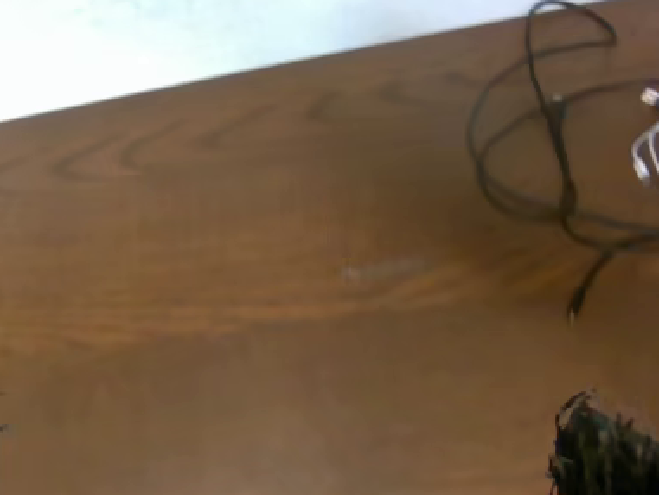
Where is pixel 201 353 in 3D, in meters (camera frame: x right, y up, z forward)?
(-0.132, -0.109, 0.560)

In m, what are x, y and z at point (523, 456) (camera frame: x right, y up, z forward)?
(0.161, -0.176, 0.490)

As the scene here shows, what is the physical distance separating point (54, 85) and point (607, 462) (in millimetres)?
780

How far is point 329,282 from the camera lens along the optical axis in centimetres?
58.1

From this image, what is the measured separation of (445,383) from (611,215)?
236 millimetres

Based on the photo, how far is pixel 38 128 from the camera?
0.729m

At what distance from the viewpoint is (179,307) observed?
0.586 m

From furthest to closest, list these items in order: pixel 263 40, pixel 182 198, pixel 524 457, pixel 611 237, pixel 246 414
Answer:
pixel 263 40 → pixel 182 198 → pixel 611 237 → pixel 246 414 → pixel 524 457

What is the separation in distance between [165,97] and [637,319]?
0.588m

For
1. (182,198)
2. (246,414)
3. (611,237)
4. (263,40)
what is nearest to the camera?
(246,414)

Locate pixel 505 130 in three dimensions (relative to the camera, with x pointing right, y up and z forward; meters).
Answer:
(0.189, 0.127, 0.641)

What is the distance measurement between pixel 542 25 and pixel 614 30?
0.077 meters

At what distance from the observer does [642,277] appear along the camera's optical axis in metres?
0.551

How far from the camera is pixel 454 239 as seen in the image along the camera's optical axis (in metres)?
0.589

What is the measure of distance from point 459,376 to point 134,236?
38.3 cm

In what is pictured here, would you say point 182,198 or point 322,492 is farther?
point 182,198

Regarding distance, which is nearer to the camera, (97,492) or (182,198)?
(97,492)

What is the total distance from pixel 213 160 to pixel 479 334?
36.0 centimetres

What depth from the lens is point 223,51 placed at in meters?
0.697

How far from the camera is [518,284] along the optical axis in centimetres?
56.0

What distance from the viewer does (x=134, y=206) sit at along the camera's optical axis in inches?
25.68

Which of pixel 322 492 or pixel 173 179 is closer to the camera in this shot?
pixel 322 492

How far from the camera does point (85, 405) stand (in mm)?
547
